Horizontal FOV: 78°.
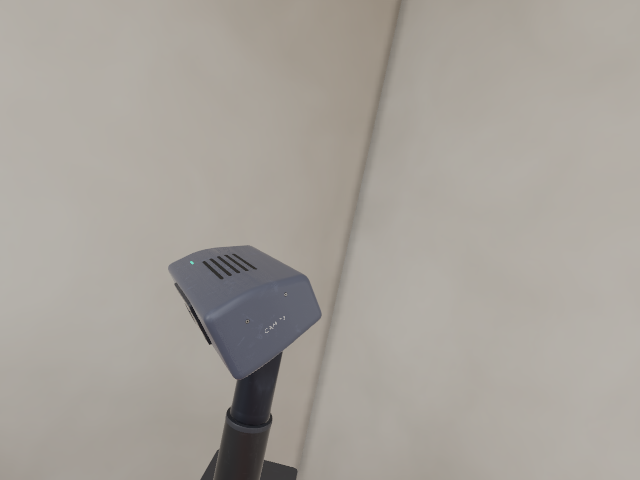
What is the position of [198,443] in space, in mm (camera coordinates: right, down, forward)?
(-338, 566, 1094)

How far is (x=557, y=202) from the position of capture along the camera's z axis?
0.850m

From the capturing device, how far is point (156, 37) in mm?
828

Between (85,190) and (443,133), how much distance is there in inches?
34.87

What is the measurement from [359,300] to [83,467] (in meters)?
0.824

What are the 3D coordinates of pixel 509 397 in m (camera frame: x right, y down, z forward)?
(0.425, 0.353, 0.882)

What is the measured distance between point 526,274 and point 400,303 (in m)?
0.355

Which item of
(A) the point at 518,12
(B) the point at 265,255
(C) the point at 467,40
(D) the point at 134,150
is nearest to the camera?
(B) the point at 265,255

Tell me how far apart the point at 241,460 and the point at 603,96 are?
3.067 ft

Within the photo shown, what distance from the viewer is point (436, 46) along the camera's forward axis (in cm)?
113.0

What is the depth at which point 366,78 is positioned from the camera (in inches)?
48.04

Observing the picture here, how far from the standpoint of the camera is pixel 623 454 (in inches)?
28.49

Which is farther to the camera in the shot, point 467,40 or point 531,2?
point 467,40

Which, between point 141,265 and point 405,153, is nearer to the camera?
point 141,265

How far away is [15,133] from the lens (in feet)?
2.343

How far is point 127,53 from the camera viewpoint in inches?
31.52

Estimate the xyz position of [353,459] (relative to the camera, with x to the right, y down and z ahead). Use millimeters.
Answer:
(102, 669, 1199)

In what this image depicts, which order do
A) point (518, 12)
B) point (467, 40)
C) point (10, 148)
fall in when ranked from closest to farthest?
point (10, 148)
point (518, 12)
point (467, 40)

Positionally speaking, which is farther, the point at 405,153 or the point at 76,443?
the point at 405,153

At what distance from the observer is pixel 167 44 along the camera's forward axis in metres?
0.844

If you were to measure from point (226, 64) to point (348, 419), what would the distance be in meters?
1.069

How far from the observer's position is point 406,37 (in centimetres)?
121.7

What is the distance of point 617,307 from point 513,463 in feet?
1.324
